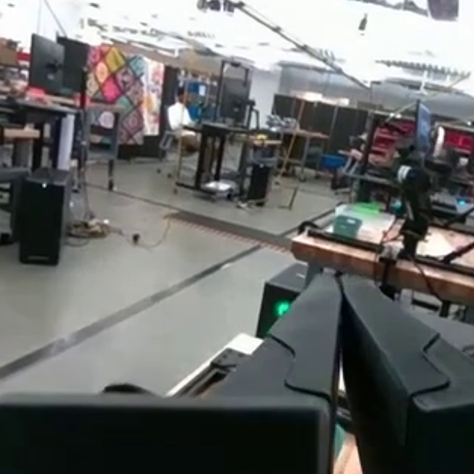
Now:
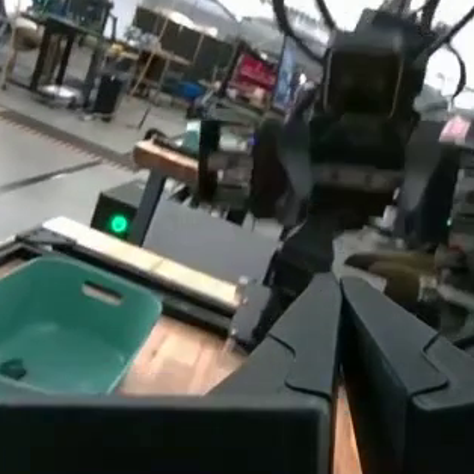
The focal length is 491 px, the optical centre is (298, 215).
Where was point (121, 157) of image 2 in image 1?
[277, 239]
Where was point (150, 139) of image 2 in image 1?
[304, 232]
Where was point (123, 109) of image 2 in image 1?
[273, 191]
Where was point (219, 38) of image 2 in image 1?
[352, 106]
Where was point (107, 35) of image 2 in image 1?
[253, 127]
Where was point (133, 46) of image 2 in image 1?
[275, 131]
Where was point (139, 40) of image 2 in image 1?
[280, 125]
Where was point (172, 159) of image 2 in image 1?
[327, 248]
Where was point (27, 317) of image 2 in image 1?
hidden
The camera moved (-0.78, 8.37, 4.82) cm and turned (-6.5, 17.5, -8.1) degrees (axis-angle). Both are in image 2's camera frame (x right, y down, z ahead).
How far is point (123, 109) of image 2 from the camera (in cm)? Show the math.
Same point in image 1: (273, 191)
Lens distortion: small
Without the rotation = (273, 191) rotated by (6.5, -17.5, 8.1) degrees = (122, 116)
Parallax in y = 116 - 109 = 7 px, too small to triangulate
Depth by eye ≈ 561.8 cm
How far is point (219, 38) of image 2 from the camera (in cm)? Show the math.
Same point in image 1: (352, 106)
Lens distortion: small
Without the rotation = (352, 106) rotated by (6.5, -17.5, 8.1) degrees = (220, 43)
Parallax in y = 43 - 38 = 5 px, too small to triangulate
Depth by eye ≈ 543.0 cm
